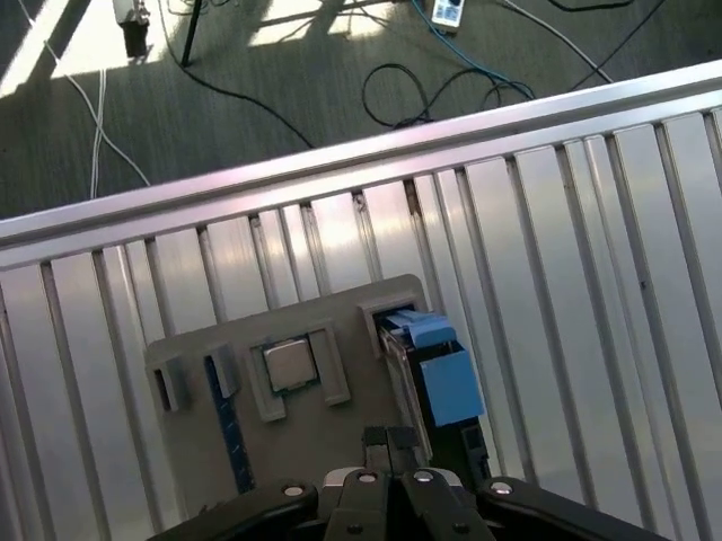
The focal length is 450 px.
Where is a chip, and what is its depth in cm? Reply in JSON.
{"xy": [288, 366], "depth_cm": 31.5}
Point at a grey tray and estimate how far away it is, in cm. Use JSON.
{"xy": [186, 463], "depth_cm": 32.5}
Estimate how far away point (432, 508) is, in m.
0.098
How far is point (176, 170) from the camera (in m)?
1.185
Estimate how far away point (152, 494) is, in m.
0.332
